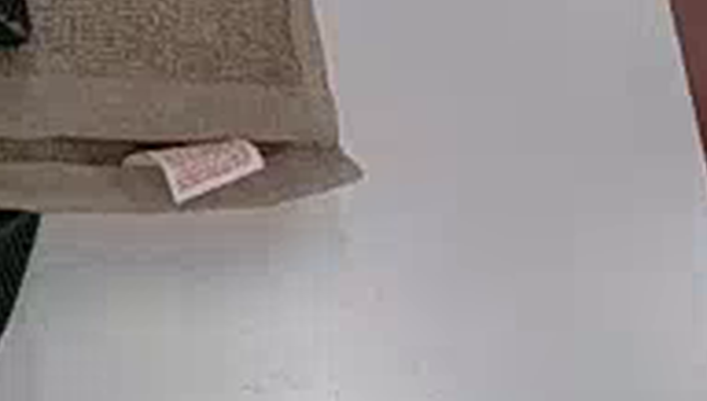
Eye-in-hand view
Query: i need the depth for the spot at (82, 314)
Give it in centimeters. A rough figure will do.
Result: 21cm.
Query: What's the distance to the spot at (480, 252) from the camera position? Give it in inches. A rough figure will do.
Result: 12in.
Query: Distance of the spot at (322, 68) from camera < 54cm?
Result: Yes.
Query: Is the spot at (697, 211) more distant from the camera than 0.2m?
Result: Yes.
